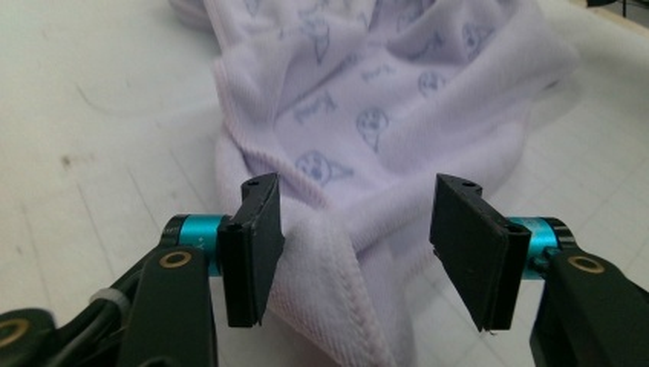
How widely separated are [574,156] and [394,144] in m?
0.123

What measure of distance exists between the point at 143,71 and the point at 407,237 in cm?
17.7

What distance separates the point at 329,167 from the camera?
16.0 cm

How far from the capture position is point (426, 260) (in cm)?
13.2

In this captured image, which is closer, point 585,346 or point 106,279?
point 585,346

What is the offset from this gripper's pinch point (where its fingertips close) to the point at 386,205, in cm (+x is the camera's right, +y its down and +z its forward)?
(1.4, 0.1, 1.2)

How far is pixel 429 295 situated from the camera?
0.133 metres

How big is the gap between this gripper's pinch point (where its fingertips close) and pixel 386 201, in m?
0.019

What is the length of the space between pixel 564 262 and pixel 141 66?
0.222 metres

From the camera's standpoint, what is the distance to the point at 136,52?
20.5 cm

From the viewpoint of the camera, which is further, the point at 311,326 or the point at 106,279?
the point at 106,279

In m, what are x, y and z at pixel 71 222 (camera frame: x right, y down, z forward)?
(-0.101, 0.015, 0.131)

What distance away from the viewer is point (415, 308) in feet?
0.424

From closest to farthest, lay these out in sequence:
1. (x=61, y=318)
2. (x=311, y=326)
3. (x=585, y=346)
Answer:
(x=585, y=346) → (x=311, y=326) → (x=61, y=318)

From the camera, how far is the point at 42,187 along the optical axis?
0.139 m

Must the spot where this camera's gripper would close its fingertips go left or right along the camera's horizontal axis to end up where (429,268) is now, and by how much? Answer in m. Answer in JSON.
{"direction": "right", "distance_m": 0.032}

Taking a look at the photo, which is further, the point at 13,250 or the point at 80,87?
the point at 80,87

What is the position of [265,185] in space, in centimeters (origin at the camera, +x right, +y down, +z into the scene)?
(-1.6, 0.1, 9.2)

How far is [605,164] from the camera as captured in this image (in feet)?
0.661

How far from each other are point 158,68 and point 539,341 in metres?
0.219

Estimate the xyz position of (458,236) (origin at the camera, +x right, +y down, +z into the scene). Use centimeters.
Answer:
(3.4, 1.4, 8.5)

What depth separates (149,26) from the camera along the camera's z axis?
224 mm

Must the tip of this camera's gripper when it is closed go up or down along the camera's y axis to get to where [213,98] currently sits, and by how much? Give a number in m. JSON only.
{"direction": "up", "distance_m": 0.056}

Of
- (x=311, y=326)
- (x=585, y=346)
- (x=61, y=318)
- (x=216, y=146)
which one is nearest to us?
(x=585, y=346)

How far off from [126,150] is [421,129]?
146 mm

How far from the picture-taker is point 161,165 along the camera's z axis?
6.07 inches

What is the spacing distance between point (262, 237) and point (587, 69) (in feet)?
1.074
